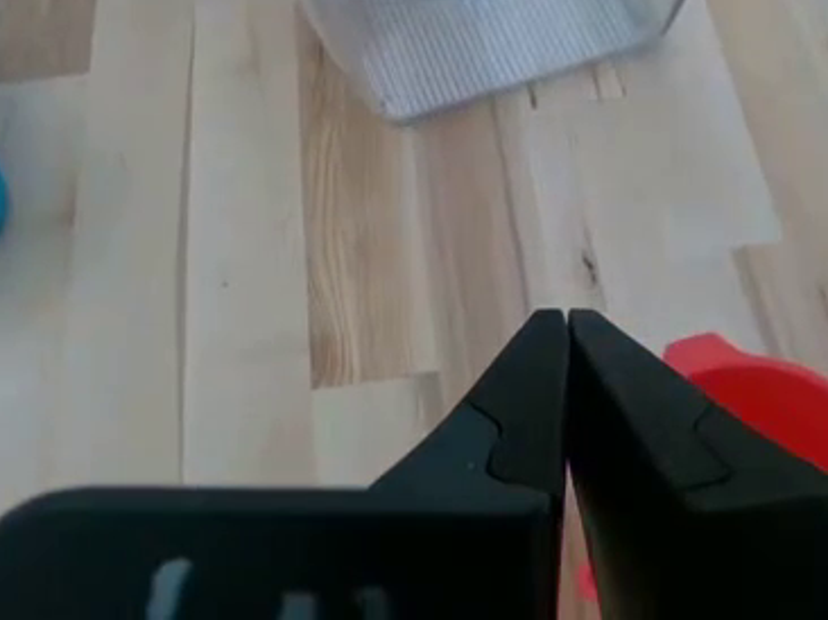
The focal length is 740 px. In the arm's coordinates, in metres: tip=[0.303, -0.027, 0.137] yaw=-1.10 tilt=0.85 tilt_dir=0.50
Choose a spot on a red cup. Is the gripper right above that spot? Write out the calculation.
Red cup: pixel (786, 422)
Where the gripper would land: (547, 491)
Offset right in the image ≈ 0.067 m
Offset up in the image ≈ 0.012 m
Image right, in the arm's axes = (cos(yaw), sin(yaw)) = (cos(-1.10), sin(-1.10)) = (0.454, -0.891)
Image up, in the arm's axes = (-sin(yaw), cos(yaw)) = (0.891, 0.454)
Move = offset right × image right + offset up × image up = 0.067 × (0.454, -0.891) + 0.012 × (0.891, 0.454) = (0.041, -0.054) m
Goal = tip + move = (0.303, -0.027) + (0.041, -0.054) = (0.344, -0.081) m
Distance to move = √(0.041² + (-0.054)²) = 0.068 m
Lined up (within 0.02 m)? 0.068 ≥ 0.02, so no
